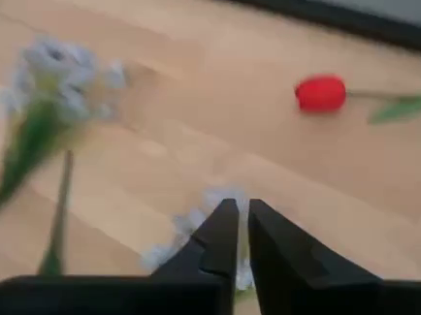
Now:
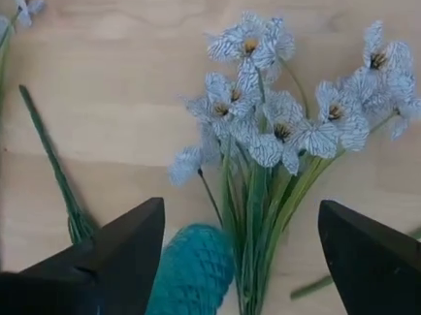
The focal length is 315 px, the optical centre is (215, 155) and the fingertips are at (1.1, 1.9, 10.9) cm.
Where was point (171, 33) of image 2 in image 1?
[185, 170]
